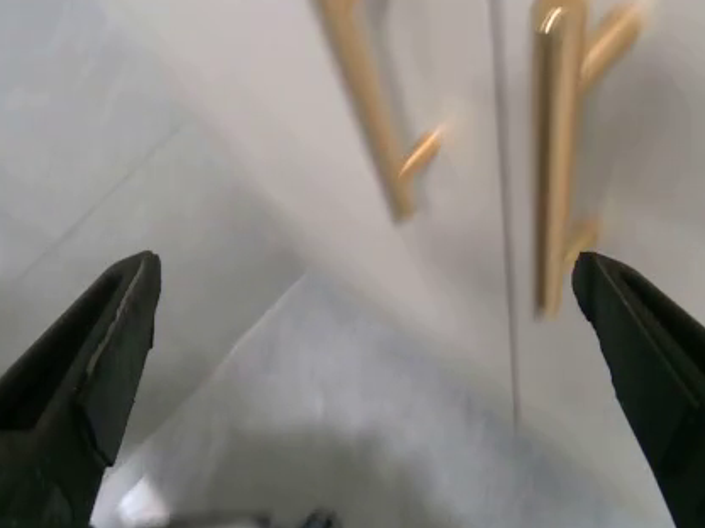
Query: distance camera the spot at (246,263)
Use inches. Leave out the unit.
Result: 35.8
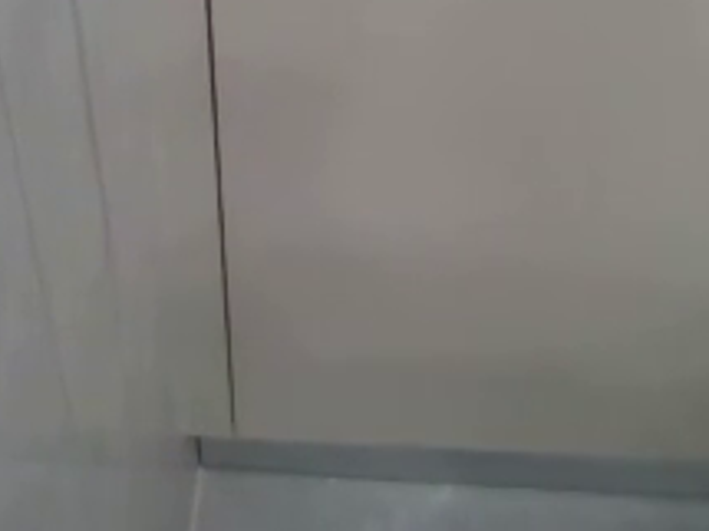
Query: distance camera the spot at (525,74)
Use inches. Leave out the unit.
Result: 21.1
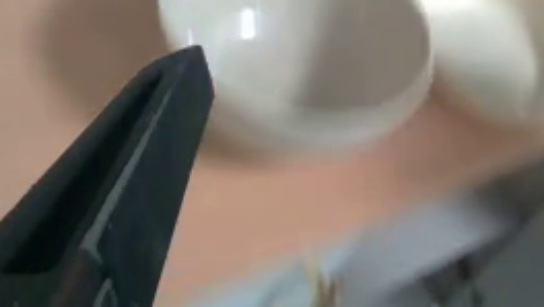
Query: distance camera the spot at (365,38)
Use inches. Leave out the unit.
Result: 15.5
